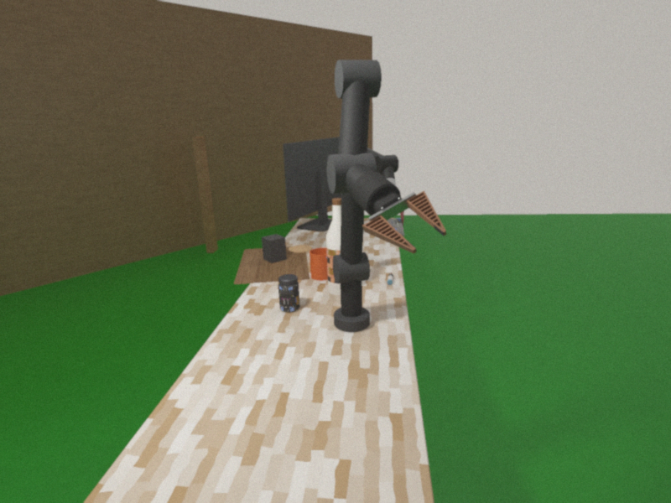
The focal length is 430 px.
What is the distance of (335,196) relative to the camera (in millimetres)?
2318

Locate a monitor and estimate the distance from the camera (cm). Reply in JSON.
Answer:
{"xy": [309, 181], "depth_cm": 206.2}

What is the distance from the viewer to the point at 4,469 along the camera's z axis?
5.959ft

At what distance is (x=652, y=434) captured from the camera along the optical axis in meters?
1.900

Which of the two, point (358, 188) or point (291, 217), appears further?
point (291, 217)

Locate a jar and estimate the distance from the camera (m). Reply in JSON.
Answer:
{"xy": [288, 292], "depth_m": 1.221}

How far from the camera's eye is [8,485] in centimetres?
173.5

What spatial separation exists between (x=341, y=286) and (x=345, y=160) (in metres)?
0.406

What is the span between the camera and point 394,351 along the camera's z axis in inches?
40.33

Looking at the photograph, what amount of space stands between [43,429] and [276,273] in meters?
1.499

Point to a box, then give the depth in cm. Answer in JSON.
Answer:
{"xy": [273, 248], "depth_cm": 165.5}

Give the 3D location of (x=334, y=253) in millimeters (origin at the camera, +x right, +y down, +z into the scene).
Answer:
(-4, 6, 1314)

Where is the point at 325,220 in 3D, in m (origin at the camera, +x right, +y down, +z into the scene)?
(-0.054, -0.161, 2.191)

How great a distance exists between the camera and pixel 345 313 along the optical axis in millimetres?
1131

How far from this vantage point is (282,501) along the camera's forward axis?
63.5 centimetres

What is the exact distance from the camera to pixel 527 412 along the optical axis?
6.778 feet

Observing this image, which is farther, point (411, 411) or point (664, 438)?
point (664, 438)

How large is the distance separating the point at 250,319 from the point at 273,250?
1.601 feet

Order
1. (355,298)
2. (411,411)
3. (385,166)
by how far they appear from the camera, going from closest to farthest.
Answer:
(411,411), (355,298), (385,166)

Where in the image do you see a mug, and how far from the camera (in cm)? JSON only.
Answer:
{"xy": [319, 264], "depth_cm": 146.0}

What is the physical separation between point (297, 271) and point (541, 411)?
4.673 feet
